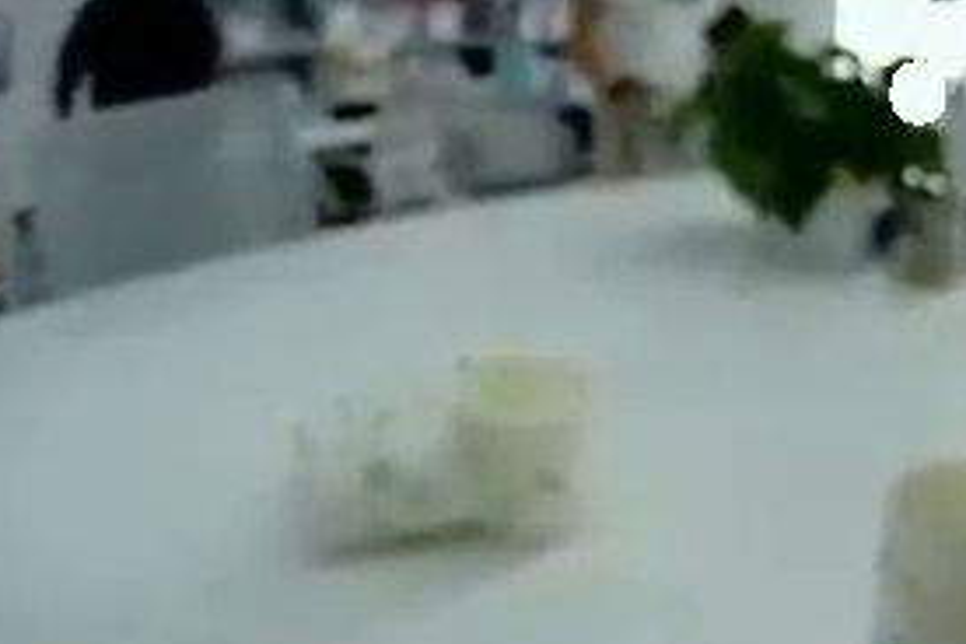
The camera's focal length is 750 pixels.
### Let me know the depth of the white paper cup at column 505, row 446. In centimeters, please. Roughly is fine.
Somewhere near 36 cm.

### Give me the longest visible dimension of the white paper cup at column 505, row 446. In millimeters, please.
It's 98 mm long.

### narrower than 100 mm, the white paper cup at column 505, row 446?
yes

